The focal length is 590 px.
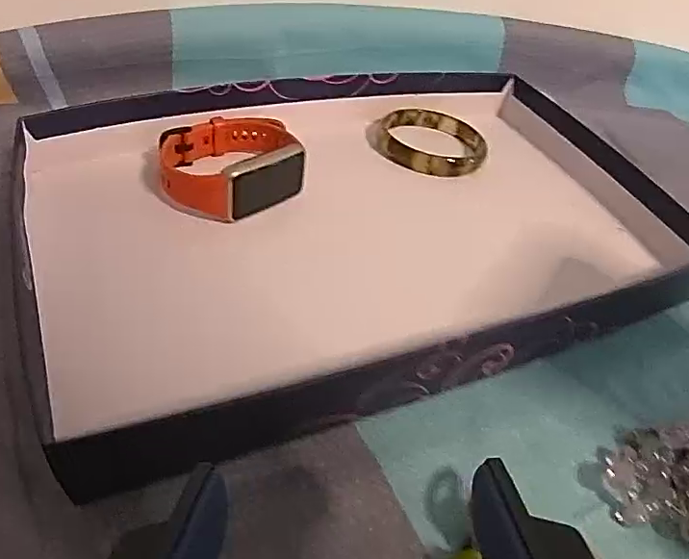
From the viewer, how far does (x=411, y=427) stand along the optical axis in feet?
0.610

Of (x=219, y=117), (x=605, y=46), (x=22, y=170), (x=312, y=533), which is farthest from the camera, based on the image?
(x=605, y=46)

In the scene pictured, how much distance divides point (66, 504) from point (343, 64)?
333mm

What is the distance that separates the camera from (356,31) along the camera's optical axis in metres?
0.382

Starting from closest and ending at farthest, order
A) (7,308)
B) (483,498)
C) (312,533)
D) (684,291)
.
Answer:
(483,498), (312,533), (7,308), (684,291)

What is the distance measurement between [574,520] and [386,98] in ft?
0.816

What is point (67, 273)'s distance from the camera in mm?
212

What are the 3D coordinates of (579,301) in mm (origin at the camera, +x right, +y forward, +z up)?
(83, 198, -7)

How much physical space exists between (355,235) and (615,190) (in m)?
0.160

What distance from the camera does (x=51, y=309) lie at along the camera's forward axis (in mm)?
197

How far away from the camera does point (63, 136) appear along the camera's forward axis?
0.846 ft

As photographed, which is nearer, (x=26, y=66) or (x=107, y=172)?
(x=107, y=172)

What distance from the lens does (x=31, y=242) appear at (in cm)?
22.1

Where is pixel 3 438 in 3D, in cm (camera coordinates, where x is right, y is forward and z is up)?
(-10.6, 15.6, -4.7)

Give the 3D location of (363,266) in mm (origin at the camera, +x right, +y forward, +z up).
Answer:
(8, 239, 5)

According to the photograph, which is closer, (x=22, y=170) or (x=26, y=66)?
(x=22, y=170)

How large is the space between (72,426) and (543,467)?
0.152 metres

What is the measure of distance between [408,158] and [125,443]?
8.36 inches

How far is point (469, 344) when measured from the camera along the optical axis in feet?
0.591

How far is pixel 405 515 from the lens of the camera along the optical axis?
0.162 metres

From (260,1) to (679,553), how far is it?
1.245 ft

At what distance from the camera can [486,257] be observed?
0.257 meters

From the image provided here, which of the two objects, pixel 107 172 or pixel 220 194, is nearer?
pixel 220 194
